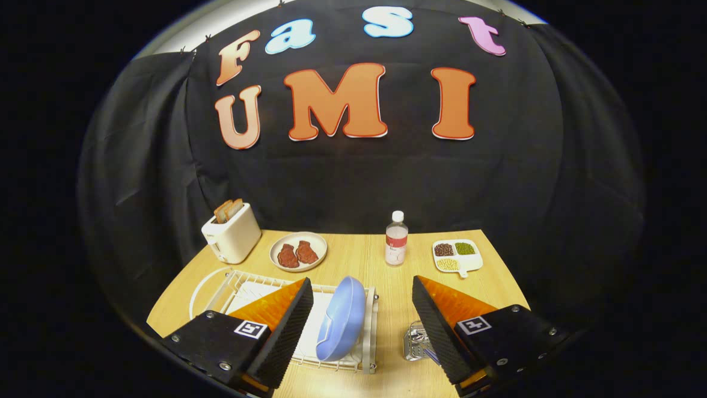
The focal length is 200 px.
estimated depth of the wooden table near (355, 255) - 22 in.
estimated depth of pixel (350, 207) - 28 in.
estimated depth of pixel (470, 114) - 20 in.
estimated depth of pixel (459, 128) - 21 in.
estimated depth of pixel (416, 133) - 22 in.
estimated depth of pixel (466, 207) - 25 in.
